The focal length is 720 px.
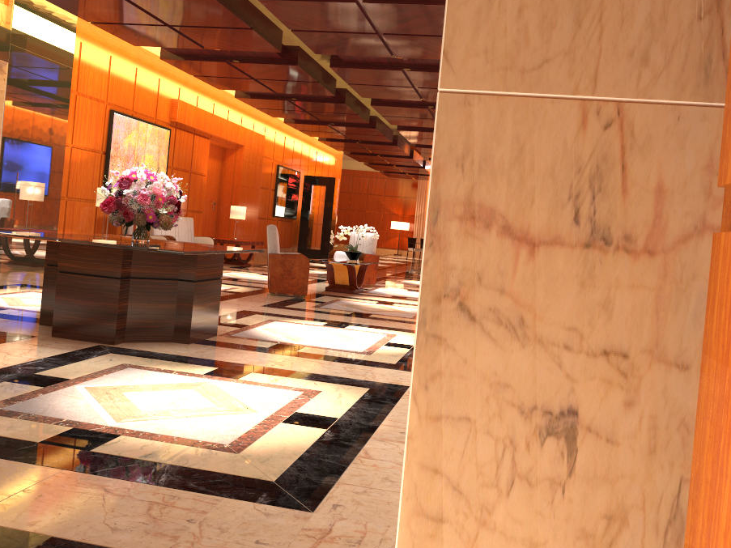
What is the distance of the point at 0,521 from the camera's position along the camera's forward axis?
2.31m

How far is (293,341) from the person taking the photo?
6197 mm

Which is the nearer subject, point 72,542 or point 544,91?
point 544,91

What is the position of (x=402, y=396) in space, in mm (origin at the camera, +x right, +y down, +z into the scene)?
(233, 761, 4533)

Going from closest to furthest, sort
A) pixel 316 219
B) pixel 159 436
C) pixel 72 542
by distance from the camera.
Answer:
pixel 72 542, pixel 159 436, pixel 316 219

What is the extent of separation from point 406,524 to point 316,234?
23510 millimetres

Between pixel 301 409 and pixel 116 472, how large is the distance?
132 centimetres

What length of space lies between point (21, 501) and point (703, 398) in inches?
93.2

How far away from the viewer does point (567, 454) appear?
34.0 inches

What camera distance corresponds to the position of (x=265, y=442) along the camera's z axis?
3.35 metres

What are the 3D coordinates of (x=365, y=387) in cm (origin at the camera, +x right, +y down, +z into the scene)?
(0, 73, 468)

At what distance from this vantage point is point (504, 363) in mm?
875

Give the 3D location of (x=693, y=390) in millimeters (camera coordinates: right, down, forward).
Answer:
(379, 134, 831)

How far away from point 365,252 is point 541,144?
12.2 meters

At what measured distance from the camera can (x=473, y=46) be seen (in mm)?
866

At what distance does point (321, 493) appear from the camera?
110 inches

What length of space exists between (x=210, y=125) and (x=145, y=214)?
965 centimetres

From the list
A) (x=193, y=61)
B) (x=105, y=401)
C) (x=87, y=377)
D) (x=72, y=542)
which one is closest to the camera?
(x=72, y=542)

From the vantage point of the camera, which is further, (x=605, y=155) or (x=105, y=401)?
(x=105, y=401)

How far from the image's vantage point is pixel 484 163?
0.87m

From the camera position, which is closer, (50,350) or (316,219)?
(50,350)

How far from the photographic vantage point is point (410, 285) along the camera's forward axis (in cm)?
1427

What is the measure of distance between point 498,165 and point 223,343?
5160 mm
